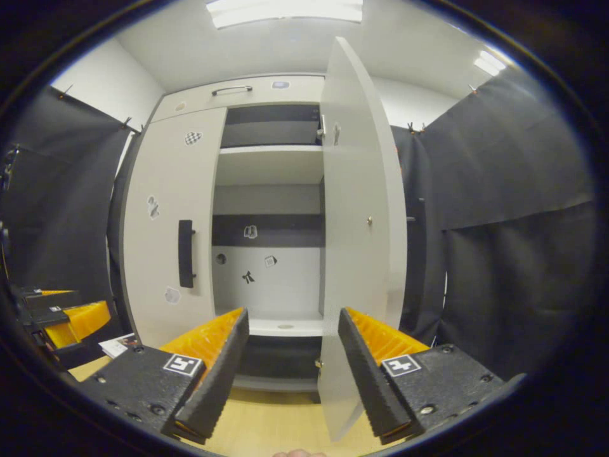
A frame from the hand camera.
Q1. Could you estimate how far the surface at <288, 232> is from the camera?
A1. About 29.2 cm.

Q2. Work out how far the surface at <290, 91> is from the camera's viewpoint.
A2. About 17.2 cm.

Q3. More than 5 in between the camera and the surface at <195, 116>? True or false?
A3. True.

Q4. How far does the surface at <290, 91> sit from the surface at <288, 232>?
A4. About 21.3 cm.

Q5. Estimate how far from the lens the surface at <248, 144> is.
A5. About 26.7 cm.

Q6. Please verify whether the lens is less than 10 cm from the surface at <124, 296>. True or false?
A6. False.

